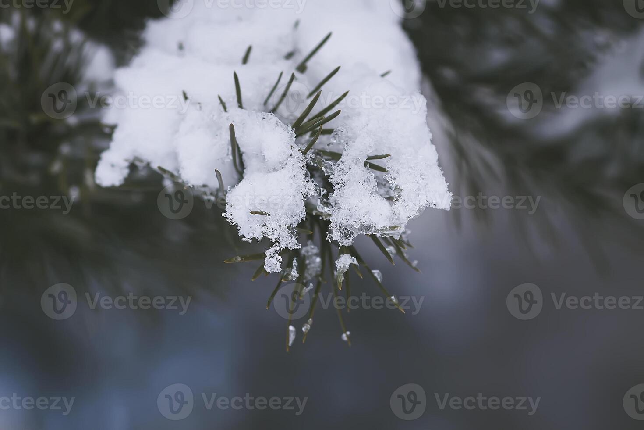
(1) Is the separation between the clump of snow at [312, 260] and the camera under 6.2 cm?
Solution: No.
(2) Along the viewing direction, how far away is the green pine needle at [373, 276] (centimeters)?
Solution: Depth: 13.8 cm.
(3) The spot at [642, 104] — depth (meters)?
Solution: Depth: 0.182 m.
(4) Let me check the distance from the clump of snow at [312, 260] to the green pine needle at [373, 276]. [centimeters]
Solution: ~1.9 cm
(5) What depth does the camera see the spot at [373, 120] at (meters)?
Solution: 0.127 m from the camera.
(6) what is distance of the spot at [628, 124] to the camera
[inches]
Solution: Roughly 7.2 in.
